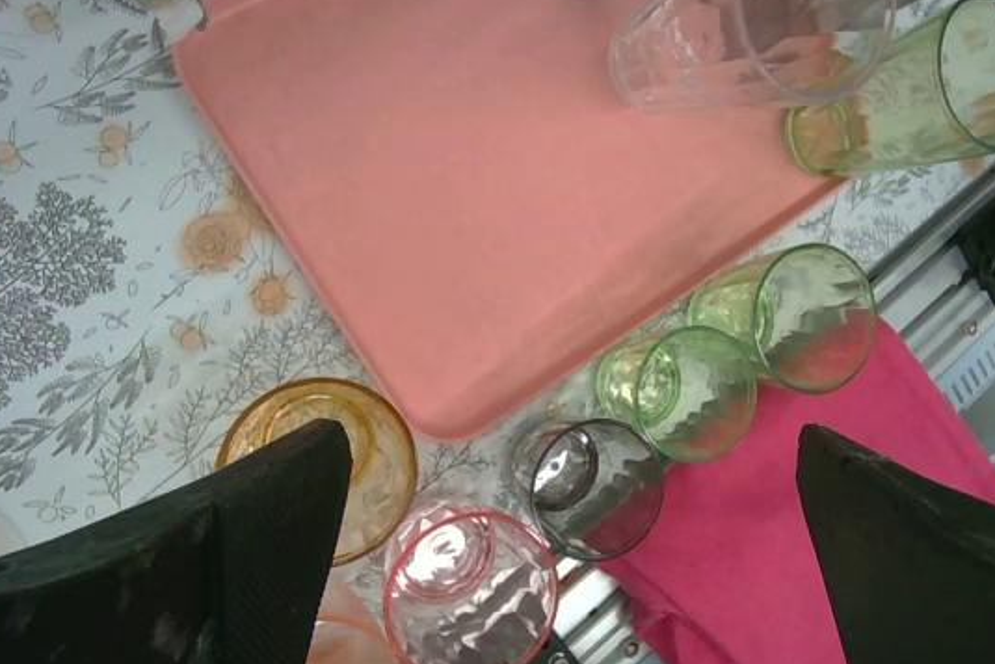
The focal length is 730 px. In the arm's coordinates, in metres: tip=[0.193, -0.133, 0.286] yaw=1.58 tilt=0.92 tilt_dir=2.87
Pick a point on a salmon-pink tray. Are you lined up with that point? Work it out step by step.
Salmon-pink tray: at (404, 88)
Spot straight below the gripper: (411, 381)
Offset right in the picture ~ -0.004 m
Offset up in the picture ~ 0.164 m
Picture right, in the arm's axes = (cos(yaw), sin(yaw)) = (cos(1.58), sin(1.58)) = (-0.009, 1.000)
Picture up, in the arm's axes = (-sin(yaw), cos(yaw)) = (-1.000, -0.009)
Move = offset right * picture right + offset up * picture up = -0.004 * (-0.009, 1.000) + 0.164 * (-1.000, -0.009) = (-0.164, -0.005) m
Goal = tip + move = (0.193, -0.133) + (-0.164, -0.005) = (0.029, -0.138) m
Length of the move = sqrt((-0.164)**2 + (-0.005)**2) = 0.164 m
Lined up (within 0.02 m)? 0.164 >= 0.02, so no
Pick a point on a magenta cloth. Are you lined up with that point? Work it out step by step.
Magenta cloth: at (726, 581)
Spot straight below the gripper: (411, 381)
Offset right in the picture ~ 0.177 m
Offset up in the picture ~ -0.120 m
Picture right, in the arm's axes = (cos(yaw), sin(yaw)) = (cos(1.58), sin(1.58)) = (-0.009, 1.000)
Picture up, in the arm's axes = (-sin(yaw), cos(yaw)) = (-1.000, -0.009)
Move = offset right * picture right + offset up * picture up = 0.177 * (-0.009, 1.000) + (-0.120) * (-1.000, -0.009) = (0.118, 0.178) m
Goal = tip + move = (0.193, -0.133) + (0.118, 0.178) = (0.311, 0.045) m
Length of the move = sqrt(0.118**2 + 0.178**2) = 0.214 m
Lined up (within 0.02 m)? 0.214 >= 0.02, so no
